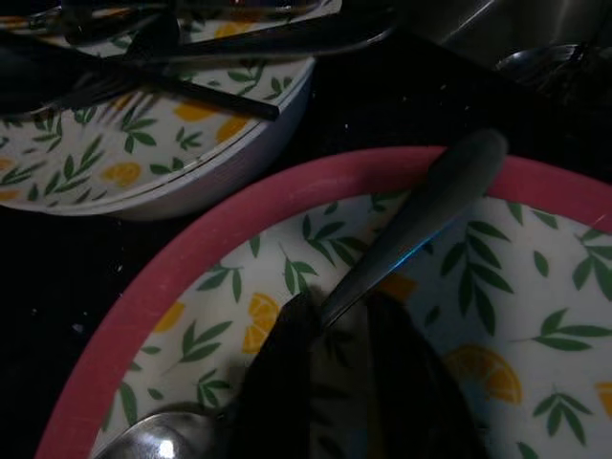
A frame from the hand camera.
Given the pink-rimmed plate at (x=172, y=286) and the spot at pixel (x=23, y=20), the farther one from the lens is the spot at pixel (x=23, y=20).
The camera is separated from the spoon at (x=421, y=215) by 114 mm.
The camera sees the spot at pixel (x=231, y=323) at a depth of 121 mm.
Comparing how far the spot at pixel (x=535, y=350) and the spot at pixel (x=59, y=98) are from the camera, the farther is the spot at pixel (x=59, y=98).
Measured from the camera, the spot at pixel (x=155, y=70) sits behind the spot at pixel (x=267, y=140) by 23 mm.
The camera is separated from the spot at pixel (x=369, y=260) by 107 mm.
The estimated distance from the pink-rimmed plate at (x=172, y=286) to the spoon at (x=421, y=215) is 82 mm.
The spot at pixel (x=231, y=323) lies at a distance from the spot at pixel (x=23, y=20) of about 185 mm.
